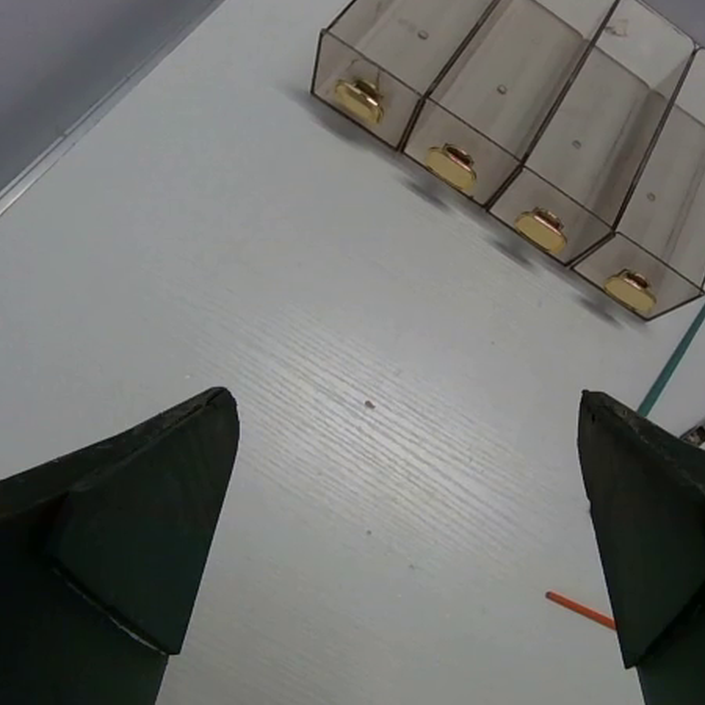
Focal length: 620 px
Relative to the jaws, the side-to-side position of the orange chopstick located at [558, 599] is 0.091 m to the right.
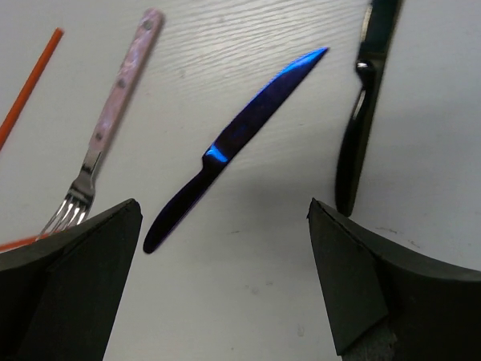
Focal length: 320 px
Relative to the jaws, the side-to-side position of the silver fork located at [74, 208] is 0.140 m to the left.
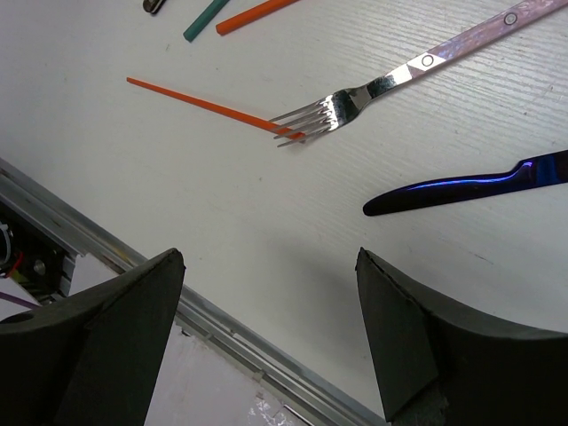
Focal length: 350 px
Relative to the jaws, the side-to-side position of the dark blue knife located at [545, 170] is 0.162 m to the right.
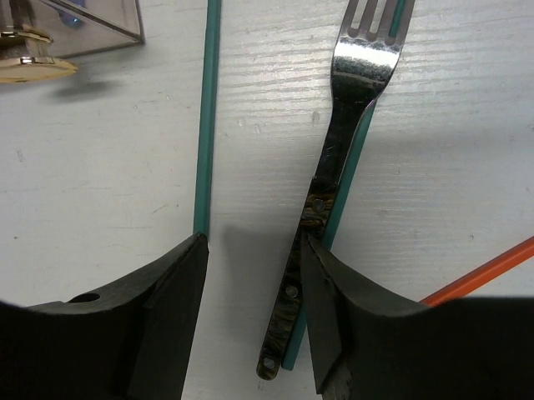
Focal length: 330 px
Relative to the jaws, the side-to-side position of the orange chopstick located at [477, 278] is 0.104 m to the right.
